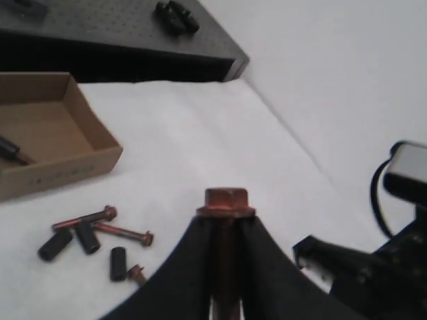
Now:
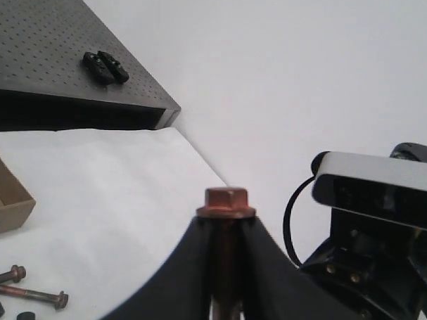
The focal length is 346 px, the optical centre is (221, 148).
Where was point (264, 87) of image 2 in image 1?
out of view
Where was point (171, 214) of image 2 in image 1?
[280, 90]
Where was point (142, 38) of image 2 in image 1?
out of view
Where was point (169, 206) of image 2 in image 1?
[277, 82]
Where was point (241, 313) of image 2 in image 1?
moved
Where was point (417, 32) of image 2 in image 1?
out of view
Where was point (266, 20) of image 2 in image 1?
out of view
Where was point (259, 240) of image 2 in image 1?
on the gripper
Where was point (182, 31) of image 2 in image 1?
out of view
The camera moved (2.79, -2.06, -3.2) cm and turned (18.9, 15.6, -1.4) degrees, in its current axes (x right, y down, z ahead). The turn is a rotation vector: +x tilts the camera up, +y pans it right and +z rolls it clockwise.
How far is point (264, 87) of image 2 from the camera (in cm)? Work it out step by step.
Match in image 1: out of view, so can't triangulate
Depth by eye ≈ 86.6 cm
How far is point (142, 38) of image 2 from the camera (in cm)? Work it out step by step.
Match in image 1: out of view, so can't triangulate
Depth by eye ≈ 106.1 cm
